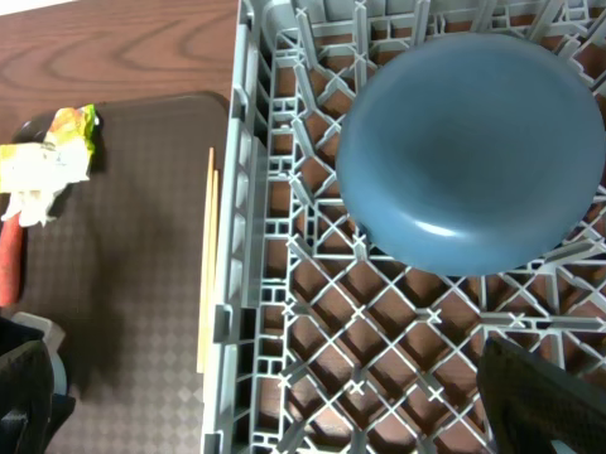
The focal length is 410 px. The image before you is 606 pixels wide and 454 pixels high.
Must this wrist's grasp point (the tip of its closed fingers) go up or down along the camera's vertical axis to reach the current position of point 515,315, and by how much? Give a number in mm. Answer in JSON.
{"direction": "down", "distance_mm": 31}

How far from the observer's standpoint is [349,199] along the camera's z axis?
0.331 m

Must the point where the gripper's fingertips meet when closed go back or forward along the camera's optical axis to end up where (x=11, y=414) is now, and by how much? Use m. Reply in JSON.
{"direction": "back", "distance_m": 0.022}

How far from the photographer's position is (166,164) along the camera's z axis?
46.3 centimetres

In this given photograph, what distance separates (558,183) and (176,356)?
1.197 feet

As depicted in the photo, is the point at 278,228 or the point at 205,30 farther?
the point at 205,30

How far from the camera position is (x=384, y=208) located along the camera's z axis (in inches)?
12.16

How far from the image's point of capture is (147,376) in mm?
413

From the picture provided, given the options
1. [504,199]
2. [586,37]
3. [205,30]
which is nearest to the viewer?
[504,199]

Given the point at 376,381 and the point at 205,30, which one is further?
the point at 205,30

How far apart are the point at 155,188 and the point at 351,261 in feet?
0.774

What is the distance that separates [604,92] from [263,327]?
0.376 metres

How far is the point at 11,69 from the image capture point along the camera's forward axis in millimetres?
544

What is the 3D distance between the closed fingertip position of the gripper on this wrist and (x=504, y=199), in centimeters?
24.8

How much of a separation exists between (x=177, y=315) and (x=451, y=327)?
0.875 feet

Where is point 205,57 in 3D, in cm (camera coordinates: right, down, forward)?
(-12.0, -20.8, 49.1)

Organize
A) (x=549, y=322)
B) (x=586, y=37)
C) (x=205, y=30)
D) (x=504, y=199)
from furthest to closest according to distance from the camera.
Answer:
(x=205, y=30) → (x=586, y=37) → (x=549, y=322) → (x=504, y=199)

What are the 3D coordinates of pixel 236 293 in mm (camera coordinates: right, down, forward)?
(-57, 57, 349)

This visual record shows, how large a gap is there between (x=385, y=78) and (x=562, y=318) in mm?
242

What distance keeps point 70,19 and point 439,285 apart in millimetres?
590

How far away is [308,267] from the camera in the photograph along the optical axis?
404 millimetres

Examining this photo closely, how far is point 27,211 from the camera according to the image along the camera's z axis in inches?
18.18

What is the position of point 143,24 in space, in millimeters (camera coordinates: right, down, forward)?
(-210, -267, 519)

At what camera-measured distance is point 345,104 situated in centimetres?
43.6

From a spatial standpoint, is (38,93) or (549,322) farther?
(38,93)

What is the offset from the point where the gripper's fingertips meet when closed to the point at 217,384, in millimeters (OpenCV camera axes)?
(-57, 86, 214)

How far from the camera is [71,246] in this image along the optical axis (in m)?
0.461
